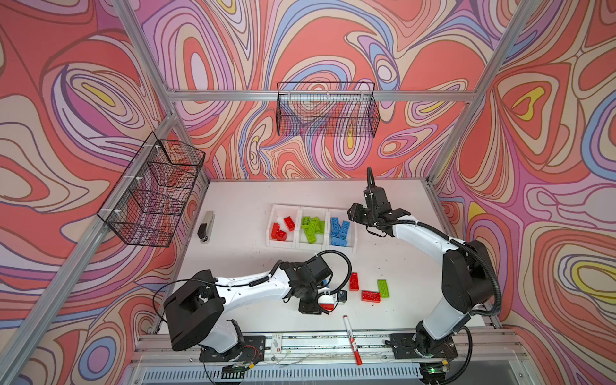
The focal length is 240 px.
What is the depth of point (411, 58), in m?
0.86
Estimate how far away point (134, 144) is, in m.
0.76
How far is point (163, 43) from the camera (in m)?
0.80
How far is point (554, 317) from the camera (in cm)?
64.4
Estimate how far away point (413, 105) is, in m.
0.99
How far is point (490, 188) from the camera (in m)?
0.87
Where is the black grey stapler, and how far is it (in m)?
(204, 231), 0.990 m
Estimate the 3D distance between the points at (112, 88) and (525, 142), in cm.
125.5
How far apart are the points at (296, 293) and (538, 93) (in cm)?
89.8
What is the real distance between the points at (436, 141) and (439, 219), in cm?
36.9
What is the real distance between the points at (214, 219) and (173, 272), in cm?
26.8
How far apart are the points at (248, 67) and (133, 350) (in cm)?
102.8
